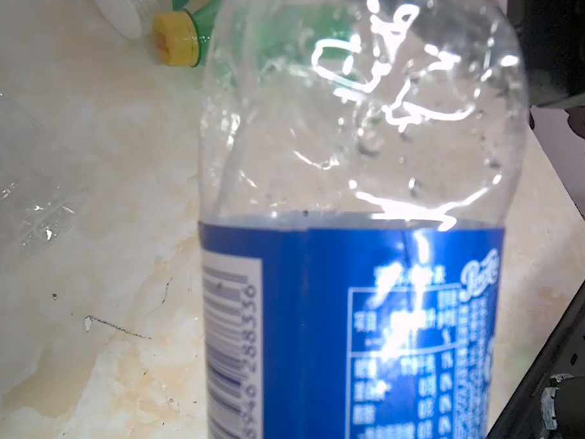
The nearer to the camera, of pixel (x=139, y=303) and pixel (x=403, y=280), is pixel (x=403, y=280).
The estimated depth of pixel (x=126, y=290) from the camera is 264 mm.
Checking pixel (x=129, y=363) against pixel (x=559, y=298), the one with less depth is pixel (x=129, y=363).
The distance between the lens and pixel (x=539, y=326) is 411 mm.
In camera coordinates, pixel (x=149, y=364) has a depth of 255 mm.
